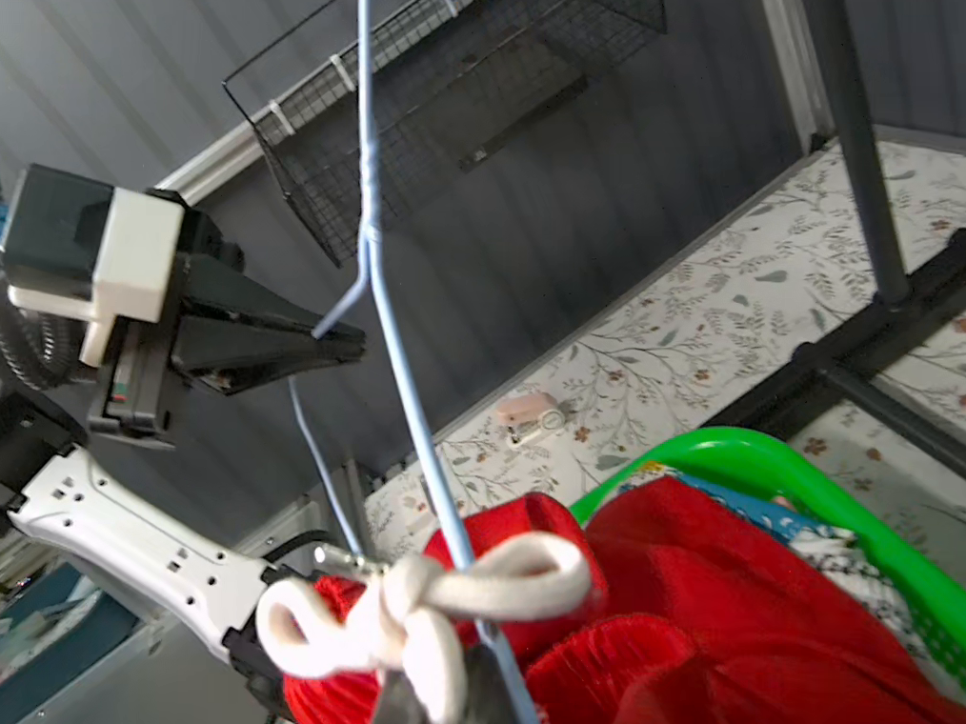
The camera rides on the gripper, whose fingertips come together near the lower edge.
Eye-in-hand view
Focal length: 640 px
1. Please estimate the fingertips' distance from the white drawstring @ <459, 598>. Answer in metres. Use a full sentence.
The white drawstring @ <459, 598> is located 0.014 metres from the end effector's fingertips.
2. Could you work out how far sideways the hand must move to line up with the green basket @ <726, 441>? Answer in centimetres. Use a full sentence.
In the left-right direction, the green basket @ <726, 441> is displaced from the claw by 17.8 centimetres to the right.
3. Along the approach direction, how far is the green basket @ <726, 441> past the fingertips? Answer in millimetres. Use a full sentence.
The approach-axis offset between the TCP and the green basket @ <726, 441> is 285 millimetres.
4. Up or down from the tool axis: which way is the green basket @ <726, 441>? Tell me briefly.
You'd move down.
